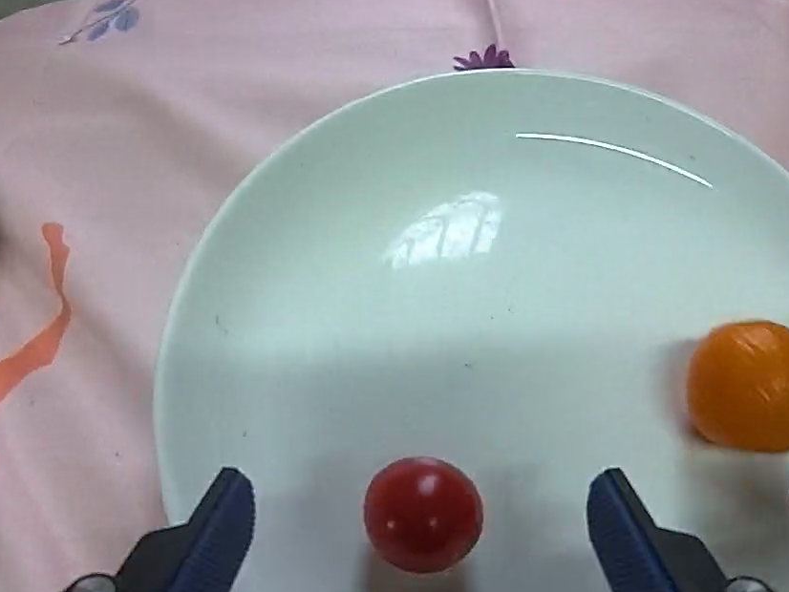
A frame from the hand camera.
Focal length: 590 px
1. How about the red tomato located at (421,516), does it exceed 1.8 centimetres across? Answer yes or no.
yes
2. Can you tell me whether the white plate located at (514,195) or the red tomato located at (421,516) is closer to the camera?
red tomato
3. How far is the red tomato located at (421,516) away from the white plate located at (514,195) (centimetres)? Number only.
13.2
